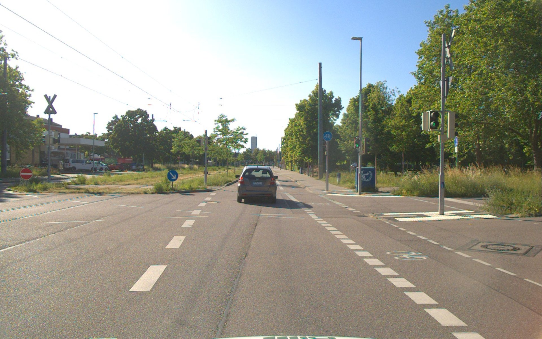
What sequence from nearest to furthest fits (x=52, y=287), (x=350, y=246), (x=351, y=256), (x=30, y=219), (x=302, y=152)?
(x=52, y=287), (x=351, y=256), (x=350, y=246), (x=30, y=219), (x=302, y=152)

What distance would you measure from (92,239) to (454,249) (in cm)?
737

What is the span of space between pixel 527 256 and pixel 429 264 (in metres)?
1.98

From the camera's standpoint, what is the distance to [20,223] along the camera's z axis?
11.8 meters

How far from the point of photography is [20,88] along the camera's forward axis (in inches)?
2169

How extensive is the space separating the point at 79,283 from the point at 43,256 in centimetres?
208

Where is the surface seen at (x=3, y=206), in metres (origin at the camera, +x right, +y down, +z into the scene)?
(-9.79, 1.35, 16.40)

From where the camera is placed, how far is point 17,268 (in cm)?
686

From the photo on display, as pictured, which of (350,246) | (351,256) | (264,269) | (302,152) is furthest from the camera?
(302,152)

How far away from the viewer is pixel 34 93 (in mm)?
60228

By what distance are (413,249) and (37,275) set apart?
6.36m

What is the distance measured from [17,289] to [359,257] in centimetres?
515

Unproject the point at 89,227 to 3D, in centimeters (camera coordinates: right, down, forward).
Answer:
(-457, 143, 1124)

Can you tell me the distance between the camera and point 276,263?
7274 millimetres

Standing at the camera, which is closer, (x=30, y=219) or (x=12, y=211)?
(x=30, y=219)

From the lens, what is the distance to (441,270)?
271 inches

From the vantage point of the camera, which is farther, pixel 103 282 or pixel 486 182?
pixel 486 182

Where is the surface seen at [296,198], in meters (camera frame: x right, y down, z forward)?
(1.07, 1.53, 23.38)

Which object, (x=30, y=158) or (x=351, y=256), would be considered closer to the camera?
(x=351, y=256)

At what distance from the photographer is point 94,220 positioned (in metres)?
12.7

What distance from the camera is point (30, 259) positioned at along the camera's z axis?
24.8ft

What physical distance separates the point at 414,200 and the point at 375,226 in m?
9.17

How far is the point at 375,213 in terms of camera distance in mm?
15364
